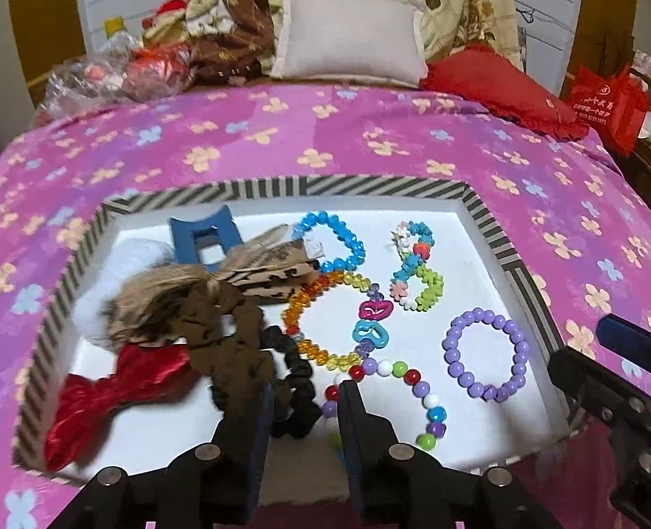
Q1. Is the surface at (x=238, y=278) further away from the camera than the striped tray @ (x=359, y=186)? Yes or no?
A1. No

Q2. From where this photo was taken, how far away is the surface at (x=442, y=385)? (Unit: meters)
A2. 0.181 meters

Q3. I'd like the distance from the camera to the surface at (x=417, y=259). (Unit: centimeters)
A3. 24.0 centimeters

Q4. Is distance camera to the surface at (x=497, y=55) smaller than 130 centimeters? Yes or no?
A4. Yes

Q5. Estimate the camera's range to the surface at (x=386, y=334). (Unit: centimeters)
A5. 19.8 centimeters

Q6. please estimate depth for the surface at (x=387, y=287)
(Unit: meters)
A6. 0.231 meters

